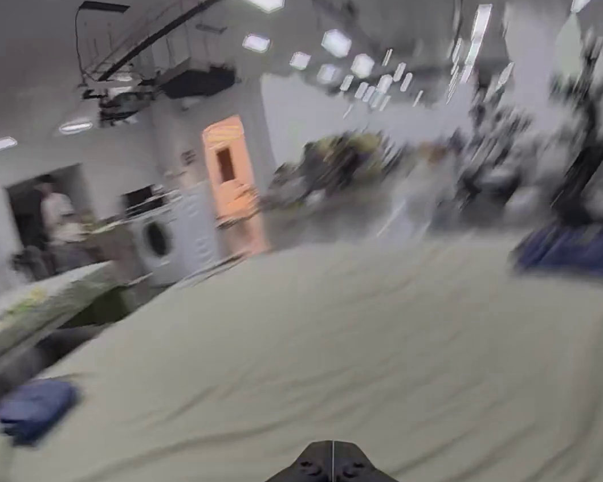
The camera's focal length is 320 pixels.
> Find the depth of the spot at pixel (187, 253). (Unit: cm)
294.5 centimetres
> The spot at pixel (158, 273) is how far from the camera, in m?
3.037 metres
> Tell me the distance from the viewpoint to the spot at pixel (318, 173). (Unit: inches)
282.0 inches
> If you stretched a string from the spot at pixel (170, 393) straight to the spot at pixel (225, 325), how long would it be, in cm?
25.5 centimetres
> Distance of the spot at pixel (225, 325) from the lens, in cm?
73.9 centimetres
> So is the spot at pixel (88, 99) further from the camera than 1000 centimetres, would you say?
No
